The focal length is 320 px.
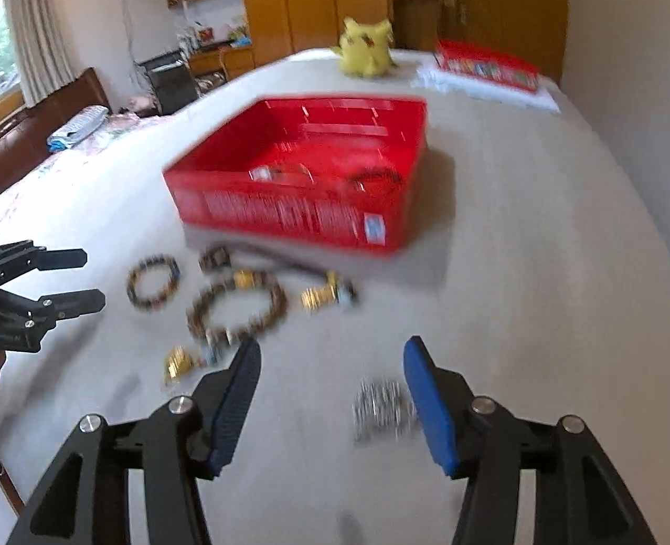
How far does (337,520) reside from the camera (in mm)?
139

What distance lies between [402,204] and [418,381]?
0.166 metres

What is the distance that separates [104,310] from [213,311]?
4.97 inches

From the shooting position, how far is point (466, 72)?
1.949ft

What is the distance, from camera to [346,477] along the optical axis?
156 millimetres

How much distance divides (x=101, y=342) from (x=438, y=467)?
282 mm

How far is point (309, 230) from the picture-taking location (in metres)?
0.274

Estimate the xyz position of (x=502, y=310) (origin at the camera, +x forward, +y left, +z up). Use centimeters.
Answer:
(22.2, -12.8, -2.9)

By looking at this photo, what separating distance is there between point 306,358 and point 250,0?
8.570 feet

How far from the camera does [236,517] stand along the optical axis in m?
0.140

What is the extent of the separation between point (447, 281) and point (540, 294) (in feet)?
0.270

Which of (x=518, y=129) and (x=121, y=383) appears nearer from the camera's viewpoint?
(x=121, y=383)

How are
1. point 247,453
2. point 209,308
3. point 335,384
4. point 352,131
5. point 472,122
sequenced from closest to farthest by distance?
point 247,453
point 335,384
point 209,308
point 352,131
point 472,122

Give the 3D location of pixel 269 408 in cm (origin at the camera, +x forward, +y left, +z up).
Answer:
(18.8, 4.1, -8.6)

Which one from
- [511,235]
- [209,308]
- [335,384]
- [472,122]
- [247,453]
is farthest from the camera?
[472,122]

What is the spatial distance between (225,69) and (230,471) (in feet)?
9.371

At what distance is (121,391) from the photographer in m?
0.196

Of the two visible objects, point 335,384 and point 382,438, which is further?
point 335,384

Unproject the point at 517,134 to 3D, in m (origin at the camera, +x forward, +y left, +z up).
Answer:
(0.437, -0.303, 0.227)

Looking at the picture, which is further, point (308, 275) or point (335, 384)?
point (308, 275)

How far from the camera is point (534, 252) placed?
0.849 feet

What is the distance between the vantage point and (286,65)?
2.899 ft

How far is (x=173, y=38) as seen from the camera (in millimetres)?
2349
